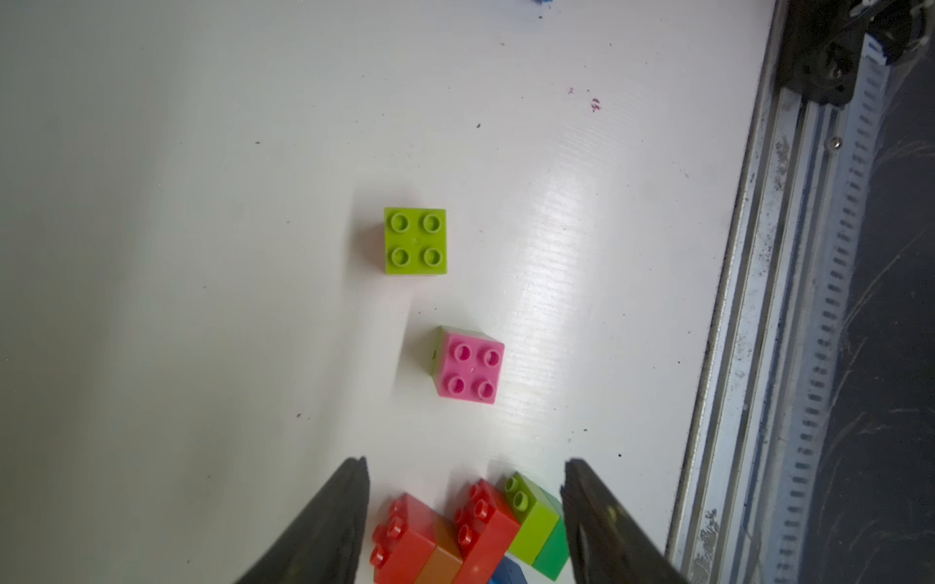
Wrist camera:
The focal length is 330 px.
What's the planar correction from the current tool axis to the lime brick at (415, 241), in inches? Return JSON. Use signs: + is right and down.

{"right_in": -1.0, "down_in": -1.3}

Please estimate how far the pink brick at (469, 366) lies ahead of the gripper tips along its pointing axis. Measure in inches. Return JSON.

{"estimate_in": 3.0}

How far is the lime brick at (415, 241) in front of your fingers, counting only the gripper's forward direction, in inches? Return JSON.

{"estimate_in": 3.8}

